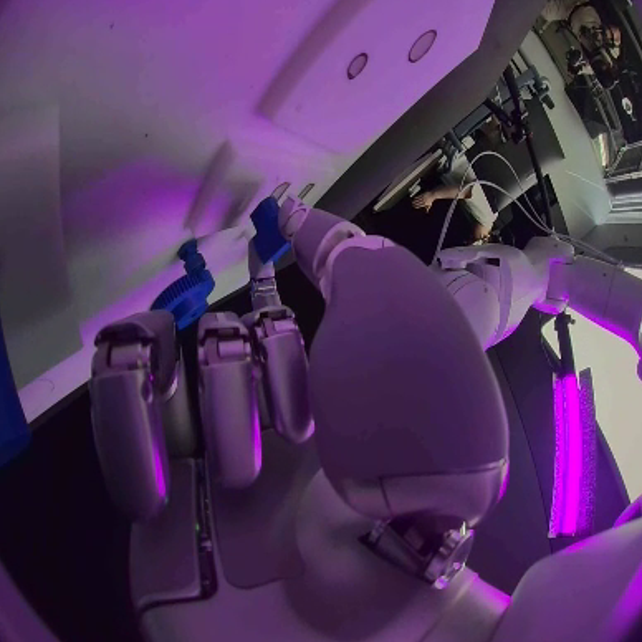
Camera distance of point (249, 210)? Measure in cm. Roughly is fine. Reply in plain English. The z-distance from the camera to point (249, 210) is 13 cm.
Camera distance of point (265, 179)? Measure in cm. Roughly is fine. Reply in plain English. The z-distance from the camera to point (265, 179) is 11 cm.
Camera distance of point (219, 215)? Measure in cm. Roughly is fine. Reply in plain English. The z-distance from the camera to point (219, 215) is 11 cm.
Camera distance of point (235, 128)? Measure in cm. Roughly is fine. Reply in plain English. The z-distance from the camera to point (235, 128) is 7 cm.
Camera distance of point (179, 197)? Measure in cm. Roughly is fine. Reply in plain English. The z-distance from the camera to point (179, 197) is 8 cm.
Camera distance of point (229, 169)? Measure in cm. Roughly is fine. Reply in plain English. The z-distance from the camera to point (229, 169) is 9 cm.
